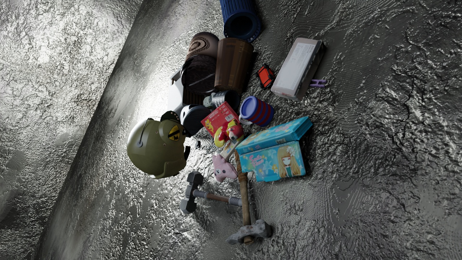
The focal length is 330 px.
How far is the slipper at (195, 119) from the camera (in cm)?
128.1
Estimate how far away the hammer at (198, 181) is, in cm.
108.8
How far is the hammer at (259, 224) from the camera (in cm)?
96.9
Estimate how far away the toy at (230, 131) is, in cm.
110.4
